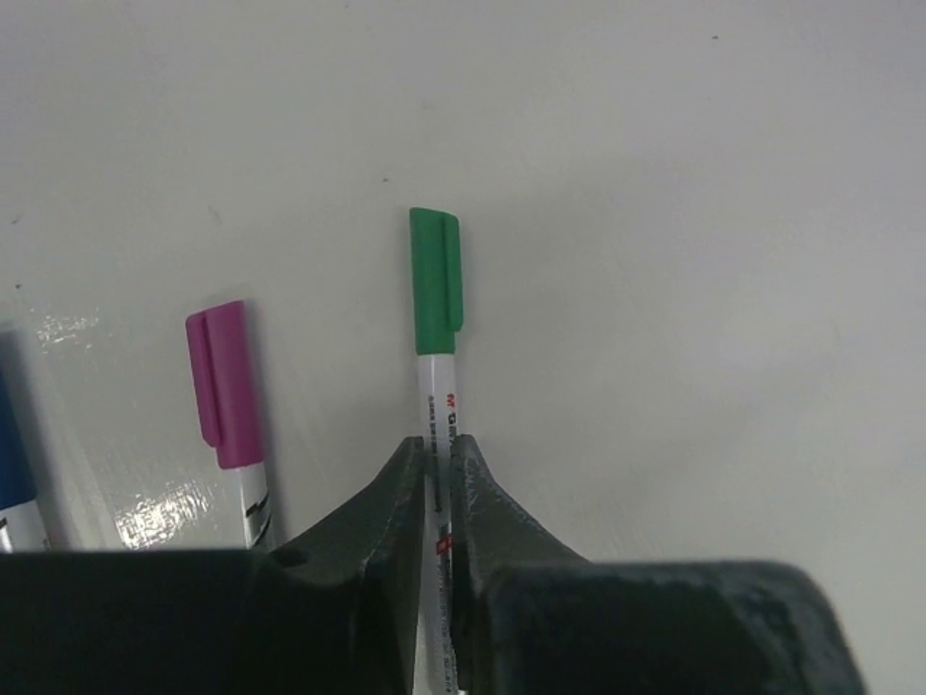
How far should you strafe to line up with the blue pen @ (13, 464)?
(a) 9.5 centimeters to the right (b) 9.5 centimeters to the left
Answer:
b
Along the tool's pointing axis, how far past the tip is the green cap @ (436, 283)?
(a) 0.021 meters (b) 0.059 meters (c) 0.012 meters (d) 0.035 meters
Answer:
d
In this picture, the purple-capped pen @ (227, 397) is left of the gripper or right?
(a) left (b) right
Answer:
a
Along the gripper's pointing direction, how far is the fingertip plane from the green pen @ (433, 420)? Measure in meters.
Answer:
0.009 meters
